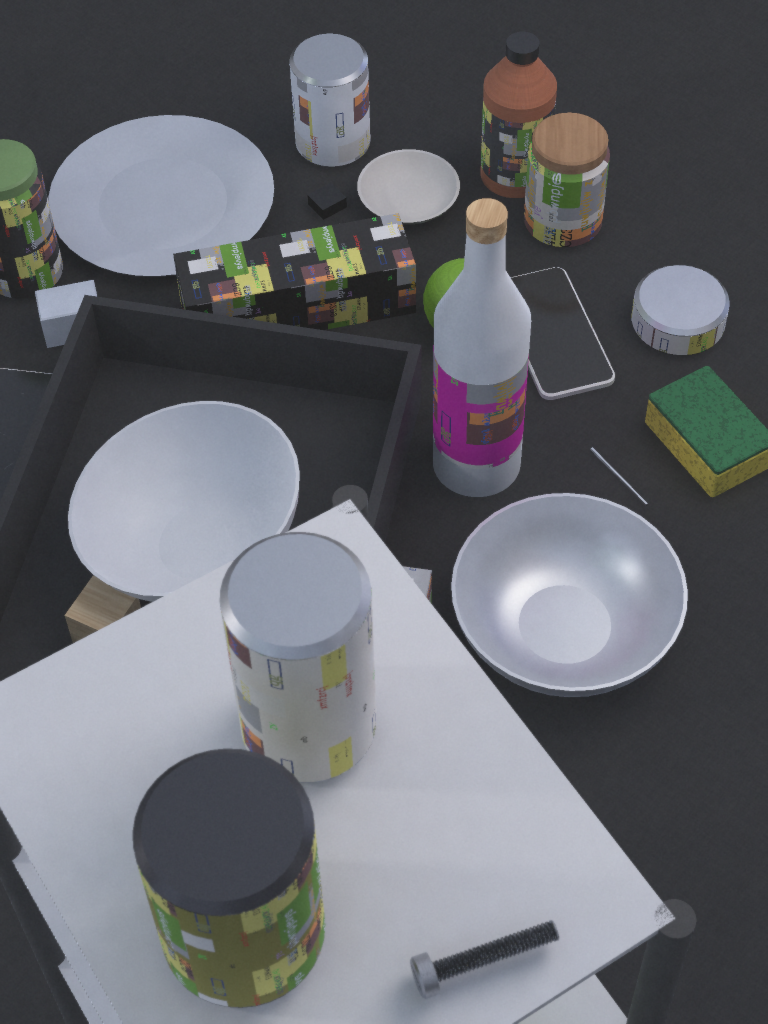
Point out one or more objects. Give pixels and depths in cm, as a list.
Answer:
- block (61,309): 163.2 cm

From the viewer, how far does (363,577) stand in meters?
0.79

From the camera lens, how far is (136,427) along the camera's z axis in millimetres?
1508

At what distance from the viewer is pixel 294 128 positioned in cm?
178.3

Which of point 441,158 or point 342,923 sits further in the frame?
point 441,158

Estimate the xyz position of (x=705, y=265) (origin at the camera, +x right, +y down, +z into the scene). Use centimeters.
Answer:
(30.0, -23.0, 170.3)

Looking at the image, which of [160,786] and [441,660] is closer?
[160,786]

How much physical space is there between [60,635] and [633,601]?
465mm

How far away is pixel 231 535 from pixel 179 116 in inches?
20.53

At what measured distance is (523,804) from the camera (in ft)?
2.83

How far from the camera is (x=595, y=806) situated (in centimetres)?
138.3

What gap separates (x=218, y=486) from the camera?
1526mm

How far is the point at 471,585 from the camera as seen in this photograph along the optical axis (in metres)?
1.47

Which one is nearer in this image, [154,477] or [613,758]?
[613,758]

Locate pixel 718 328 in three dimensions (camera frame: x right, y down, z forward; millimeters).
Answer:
(298, -164, 1624)

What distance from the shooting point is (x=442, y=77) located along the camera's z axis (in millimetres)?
1860

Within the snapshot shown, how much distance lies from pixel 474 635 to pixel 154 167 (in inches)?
24.82

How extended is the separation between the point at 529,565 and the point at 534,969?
705 mm
